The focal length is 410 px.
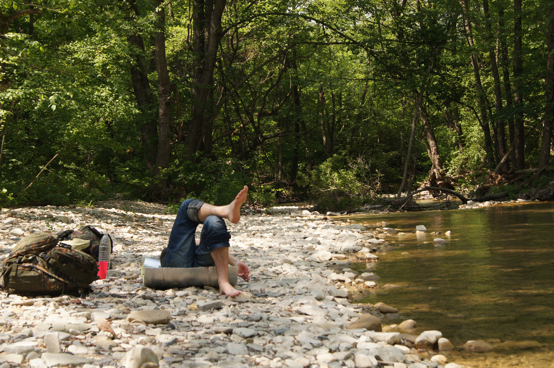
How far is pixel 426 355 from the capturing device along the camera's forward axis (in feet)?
8.86

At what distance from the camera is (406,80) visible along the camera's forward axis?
12.9m

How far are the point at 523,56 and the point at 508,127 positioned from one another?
119 inches

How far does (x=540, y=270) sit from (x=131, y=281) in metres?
4.43

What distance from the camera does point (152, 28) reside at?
34.9ft

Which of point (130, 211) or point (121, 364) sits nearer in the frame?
point (121, 364)

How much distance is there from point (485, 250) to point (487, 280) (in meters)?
1.77

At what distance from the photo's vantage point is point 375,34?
13.1m

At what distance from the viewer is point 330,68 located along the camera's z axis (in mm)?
20203

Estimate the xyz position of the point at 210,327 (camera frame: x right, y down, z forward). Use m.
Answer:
(-0.47, 1.02, 2.90)

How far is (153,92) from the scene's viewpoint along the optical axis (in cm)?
1515

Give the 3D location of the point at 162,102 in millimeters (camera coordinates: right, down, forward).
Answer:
(-3689, -2634, 13211)

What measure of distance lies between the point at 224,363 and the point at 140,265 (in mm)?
2875

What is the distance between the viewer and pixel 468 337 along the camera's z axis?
293 cm

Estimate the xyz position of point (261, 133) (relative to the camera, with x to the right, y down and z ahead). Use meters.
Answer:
(-0.58, -1.89, 15.19)

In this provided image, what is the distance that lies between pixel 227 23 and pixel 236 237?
945 cm

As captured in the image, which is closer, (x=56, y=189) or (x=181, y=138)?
(x=56, y=189)

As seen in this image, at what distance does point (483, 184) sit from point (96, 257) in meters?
15.6

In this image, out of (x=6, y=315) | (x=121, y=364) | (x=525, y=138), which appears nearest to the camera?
(x=121, y=364)

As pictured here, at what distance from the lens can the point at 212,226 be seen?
3.57 metres

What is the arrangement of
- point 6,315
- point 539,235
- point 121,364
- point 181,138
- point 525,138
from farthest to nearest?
point 525,138 > point 181,138 > point 539,235 > point 6,315 > point 121,364

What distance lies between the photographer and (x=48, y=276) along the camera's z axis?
314 cm

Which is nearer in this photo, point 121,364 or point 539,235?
point 121,364
